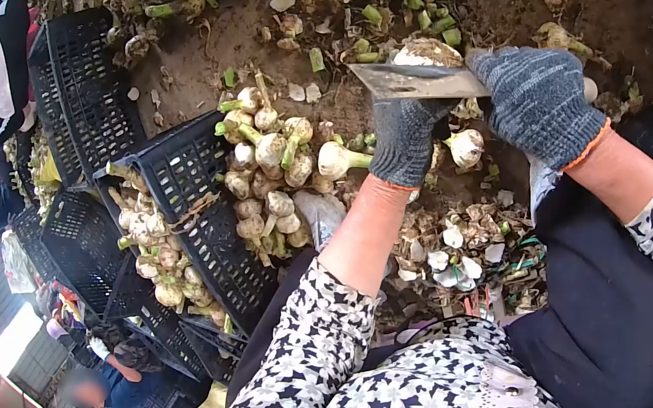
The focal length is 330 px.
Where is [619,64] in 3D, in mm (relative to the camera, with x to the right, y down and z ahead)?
(418, -202, 294)

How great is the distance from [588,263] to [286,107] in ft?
1.71

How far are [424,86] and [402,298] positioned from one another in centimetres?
61.2

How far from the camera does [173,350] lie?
4.634ft

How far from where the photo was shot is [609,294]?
6.45 inches

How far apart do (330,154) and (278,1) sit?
273 mm

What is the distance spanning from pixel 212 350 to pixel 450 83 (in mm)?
1194

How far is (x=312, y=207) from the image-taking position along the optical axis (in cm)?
60.9

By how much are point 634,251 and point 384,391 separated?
0.759 feet

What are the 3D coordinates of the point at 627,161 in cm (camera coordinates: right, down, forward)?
(20.9, -2.5, 15.4)

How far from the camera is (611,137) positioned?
0.16 m

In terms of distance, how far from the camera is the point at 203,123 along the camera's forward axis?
59.0 cm

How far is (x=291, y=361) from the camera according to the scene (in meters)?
0.25

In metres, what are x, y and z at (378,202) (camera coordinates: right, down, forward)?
(0.045, -0.002, 0.276)

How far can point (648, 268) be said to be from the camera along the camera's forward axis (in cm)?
15.3

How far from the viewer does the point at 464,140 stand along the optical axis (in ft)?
1.37

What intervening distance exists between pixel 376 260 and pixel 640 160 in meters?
0.25

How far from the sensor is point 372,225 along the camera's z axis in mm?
285
